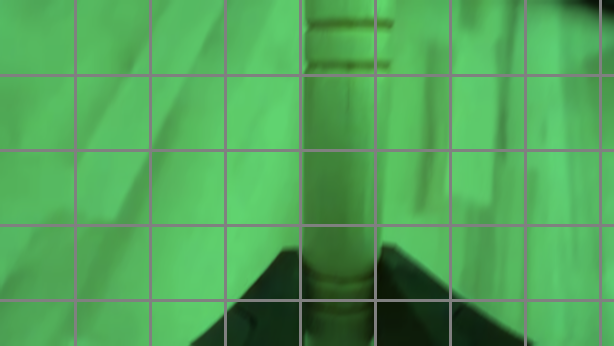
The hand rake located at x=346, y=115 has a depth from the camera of 8.7 centimeters.
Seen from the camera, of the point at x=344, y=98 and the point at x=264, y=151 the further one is the point at x=264, y=151.
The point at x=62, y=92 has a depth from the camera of 36.3 centimeters.
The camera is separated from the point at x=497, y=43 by 49.0 centimeters.
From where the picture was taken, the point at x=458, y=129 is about 42.0 centimeters away.
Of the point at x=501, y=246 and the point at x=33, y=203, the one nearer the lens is the point at x=33, y=203.
